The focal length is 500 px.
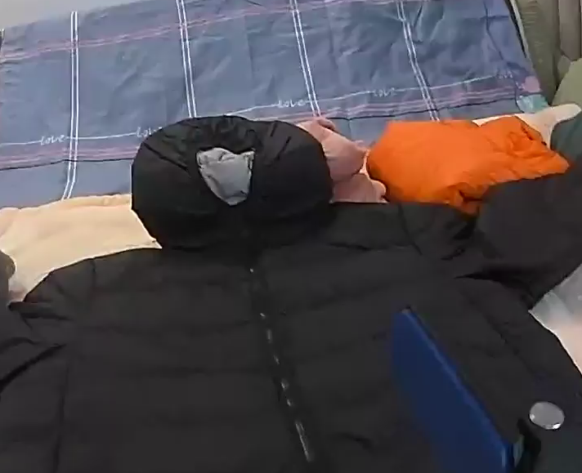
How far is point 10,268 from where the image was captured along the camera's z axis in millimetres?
571

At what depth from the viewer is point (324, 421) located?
1.185 feet

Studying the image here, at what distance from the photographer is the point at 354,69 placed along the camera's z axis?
1.290 meters

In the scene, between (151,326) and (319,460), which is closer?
(319,460)

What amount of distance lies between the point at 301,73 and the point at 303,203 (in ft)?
2.585

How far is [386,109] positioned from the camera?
4.154 feet

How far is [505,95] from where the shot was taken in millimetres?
1283

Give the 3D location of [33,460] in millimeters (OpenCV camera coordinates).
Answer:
(-178, 174, 313)

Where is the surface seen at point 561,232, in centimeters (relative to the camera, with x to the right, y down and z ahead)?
(28.1, 0.5, 46.6)

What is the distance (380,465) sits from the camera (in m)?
0.313

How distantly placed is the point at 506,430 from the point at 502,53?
1.471 m

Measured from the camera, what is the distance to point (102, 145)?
1186mm

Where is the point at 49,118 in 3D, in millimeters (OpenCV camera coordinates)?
(-627, -305, 1184)

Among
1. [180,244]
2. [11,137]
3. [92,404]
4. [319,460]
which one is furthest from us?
[11,137]

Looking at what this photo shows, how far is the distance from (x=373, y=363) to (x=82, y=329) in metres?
0.282

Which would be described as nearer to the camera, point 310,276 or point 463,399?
point 463,399

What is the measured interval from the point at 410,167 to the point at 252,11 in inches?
32.49

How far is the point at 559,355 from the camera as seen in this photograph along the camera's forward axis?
373mm

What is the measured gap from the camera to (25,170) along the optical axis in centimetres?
111.9

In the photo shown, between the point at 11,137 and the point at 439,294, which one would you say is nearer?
the point at 439,294

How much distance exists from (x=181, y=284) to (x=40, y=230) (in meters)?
0.489

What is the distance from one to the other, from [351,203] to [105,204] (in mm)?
565

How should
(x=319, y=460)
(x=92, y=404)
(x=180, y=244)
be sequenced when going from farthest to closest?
(x=180, y=244), (x=92, y=404), (x=319, y=460)
